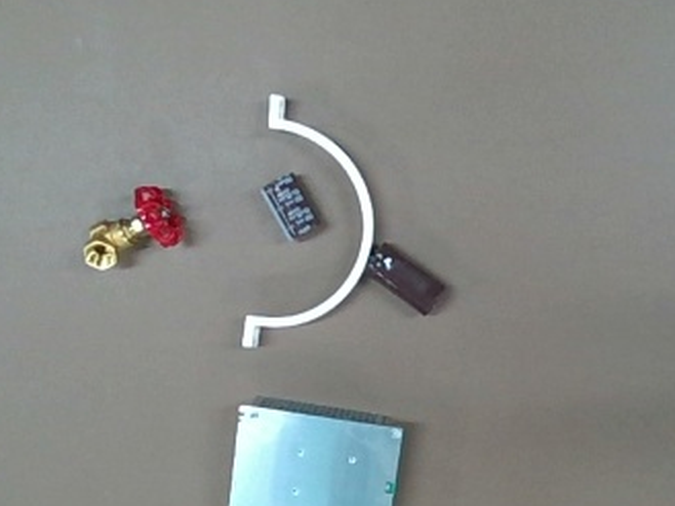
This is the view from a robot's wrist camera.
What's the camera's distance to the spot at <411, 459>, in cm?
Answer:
65.0
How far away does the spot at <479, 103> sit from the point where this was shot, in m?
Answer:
0.634
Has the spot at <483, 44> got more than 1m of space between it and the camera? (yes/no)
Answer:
no
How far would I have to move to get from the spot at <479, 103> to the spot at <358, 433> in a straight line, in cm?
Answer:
27.6
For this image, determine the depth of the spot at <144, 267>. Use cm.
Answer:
66.4
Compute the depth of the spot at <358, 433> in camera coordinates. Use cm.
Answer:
61.4
